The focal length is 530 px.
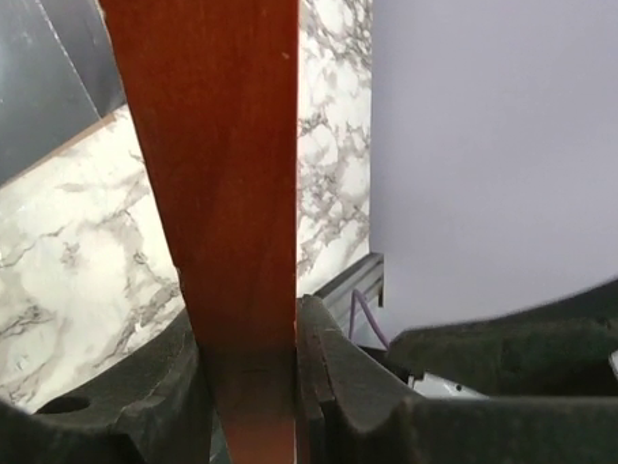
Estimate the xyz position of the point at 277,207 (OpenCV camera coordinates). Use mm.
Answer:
(-5, -4, 84)

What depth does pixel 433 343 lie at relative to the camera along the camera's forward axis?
8.83 inches

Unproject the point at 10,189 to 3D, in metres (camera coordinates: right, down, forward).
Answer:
(-0.164, -0.023, 0.283)

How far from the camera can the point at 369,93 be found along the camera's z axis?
0.761 meters

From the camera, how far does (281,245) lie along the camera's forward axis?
90 millimetres

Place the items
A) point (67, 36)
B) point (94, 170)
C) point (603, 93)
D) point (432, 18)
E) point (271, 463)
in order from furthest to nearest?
point (432, 18)
point (603, 93)
point (94, 170)
point (67, 36)
point (271, 463)

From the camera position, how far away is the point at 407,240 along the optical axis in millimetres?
831

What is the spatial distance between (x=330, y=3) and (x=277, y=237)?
59.7cm

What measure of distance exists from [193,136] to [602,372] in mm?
221

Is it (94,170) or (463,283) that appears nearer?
(94,170)

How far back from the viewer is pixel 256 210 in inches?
3.29

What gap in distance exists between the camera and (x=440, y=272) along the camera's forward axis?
2.701 feet

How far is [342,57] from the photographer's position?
66.6 centimetres

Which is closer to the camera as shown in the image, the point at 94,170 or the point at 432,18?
the point at 94,170

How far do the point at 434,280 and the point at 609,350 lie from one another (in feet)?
2.013

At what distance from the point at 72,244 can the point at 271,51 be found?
297 mm

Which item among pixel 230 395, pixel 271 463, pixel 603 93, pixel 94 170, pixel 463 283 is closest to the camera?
pixel 230 395

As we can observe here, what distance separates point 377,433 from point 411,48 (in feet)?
2.549

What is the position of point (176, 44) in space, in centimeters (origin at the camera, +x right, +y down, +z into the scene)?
(-1.6, -2.3, 6.4)

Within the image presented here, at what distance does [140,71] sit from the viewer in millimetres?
66

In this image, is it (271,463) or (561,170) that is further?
(561,170)

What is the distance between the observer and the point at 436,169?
2.569 feet

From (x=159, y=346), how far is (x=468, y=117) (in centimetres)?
71.7
